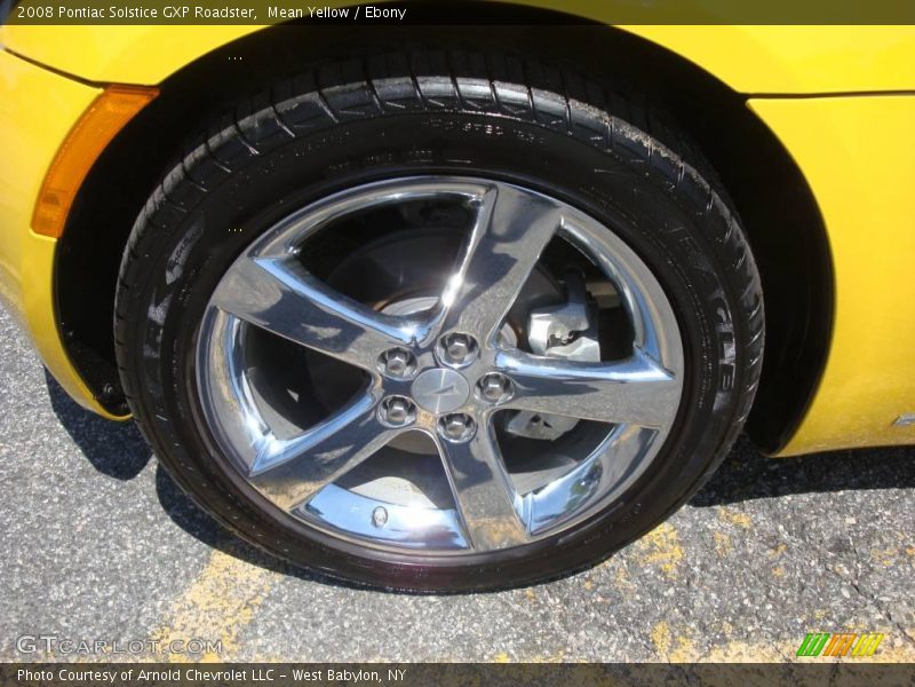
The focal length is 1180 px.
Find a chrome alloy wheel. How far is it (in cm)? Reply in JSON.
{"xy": [437, 379], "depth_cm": 120.6}
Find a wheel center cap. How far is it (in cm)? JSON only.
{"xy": [440, 391], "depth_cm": 121.4}
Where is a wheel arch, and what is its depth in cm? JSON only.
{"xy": [593, 47], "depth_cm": 109.9}
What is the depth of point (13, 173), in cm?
110.9
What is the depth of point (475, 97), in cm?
106.8
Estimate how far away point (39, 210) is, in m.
1.119
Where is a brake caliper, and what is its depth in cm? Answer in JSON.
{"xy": [559, 344], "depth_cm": 128.2}
